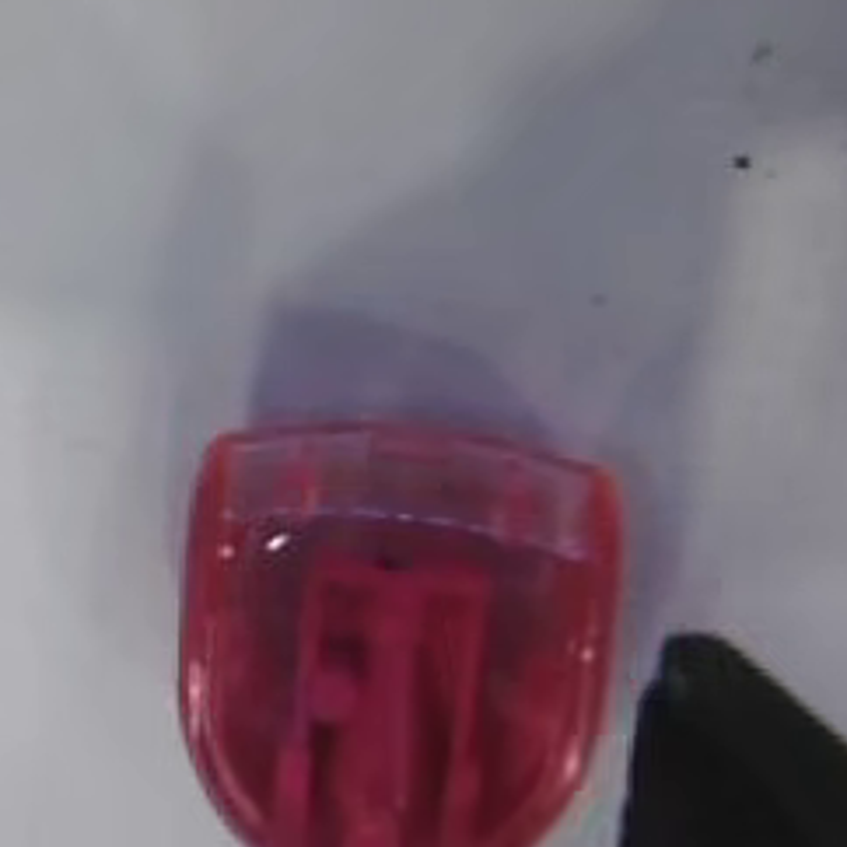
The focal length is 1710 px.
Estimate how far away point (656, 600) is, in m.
0.157
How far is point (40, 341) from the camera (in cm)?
15.8
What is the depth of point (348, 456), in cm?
14.5
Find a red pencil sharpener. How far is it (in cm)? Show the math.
Location: (397, 589)
Edge pixels: (182, 643), (607, 685)
Size in pixels = √((607 - 182)² + (685 - 643)²) = 427 px
Actual size ≈ 3.6 cm
Distance from the camera = focal length × actual size / size in pixels = 1710 × 3.6 / 427 = 14.4 cm
